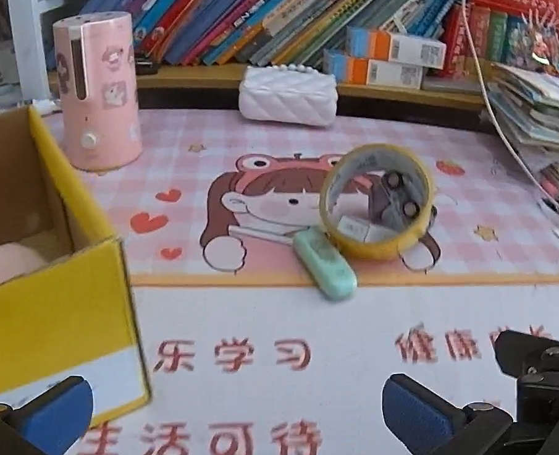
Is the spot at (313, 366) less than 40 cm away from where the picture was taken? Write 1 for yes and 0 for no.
1

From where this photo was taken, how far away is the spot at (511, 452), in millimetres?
80 mm

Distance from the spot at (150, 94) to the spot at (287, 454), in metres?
0.564 m

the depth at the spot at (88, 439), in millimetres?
219 mm

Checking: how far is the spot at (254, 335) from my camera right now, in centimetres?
29.7 cm

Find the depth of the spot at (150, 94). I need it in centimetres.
64.8 cm

